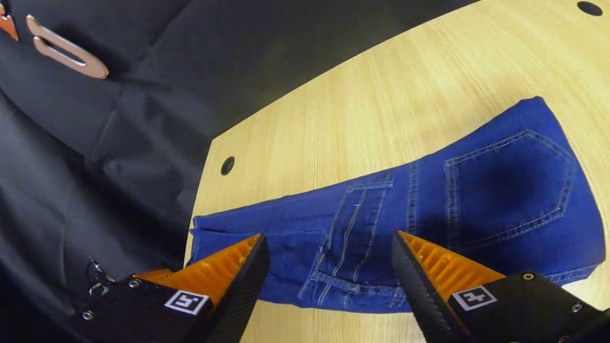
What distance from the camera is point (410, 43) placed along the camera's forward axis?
14.21 inches

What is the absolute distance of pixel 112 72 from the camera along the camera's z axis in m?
0.40

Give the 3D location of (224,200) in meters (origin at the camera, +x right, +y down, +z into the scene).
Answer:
(-0.176, 0.077, 0.531)

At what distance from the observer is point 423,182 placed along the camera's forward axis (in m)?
0.23

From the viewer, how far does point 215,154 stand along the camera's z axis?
656 mm

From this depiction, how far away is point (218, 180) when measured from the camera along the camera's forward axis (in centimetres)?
58.6

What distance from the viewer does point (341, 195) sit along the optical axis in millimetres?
301

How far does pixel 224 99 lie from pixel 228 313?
53.8 centimetres

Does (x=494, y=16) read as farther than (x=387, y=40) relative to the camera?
No

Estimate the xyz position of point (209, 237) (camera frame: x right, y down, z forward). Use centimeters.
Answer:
(-19.2, 15.6, 46.7)

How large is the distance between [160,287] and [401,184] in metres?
0.23

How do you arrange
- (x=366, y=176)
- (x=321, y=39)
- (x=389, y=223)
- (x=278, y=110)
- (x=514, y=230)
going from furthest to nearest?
1. (x=278, y=110)
2. (x=321, y=39)
3. (x=366, y=176)
4. (x=389, y=223)
5. (x=514, y=230)

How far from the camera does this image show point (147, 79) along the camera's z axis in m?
0.44

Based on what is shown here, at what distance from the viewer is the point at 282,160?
0.46 meters

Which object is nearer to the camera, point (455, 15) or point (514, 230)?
point (514, 230)

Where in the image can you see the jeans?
[446,214]

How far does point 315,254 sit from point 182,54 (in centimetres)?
44.8

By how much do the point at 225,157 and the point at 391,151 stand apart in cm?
43.4
